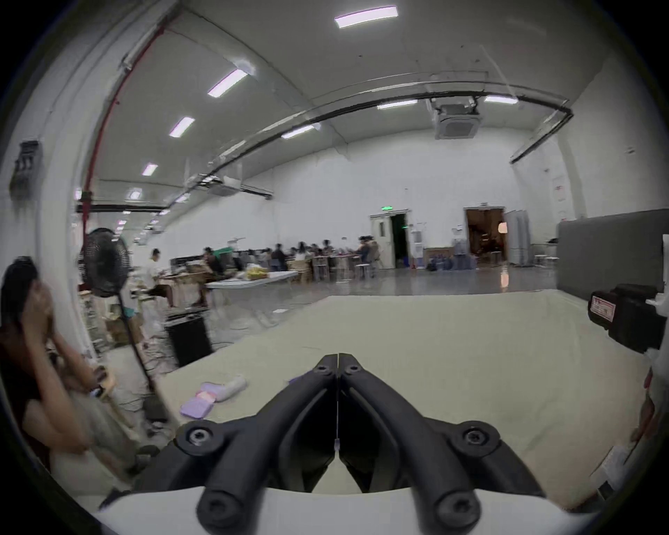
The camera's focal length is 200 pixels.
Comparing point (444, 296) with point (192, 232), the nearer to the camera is point (444, 296).
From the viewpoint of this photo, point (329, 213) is 7.99 meters away.
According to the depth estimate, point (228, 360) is 0.65 meters from the camera.
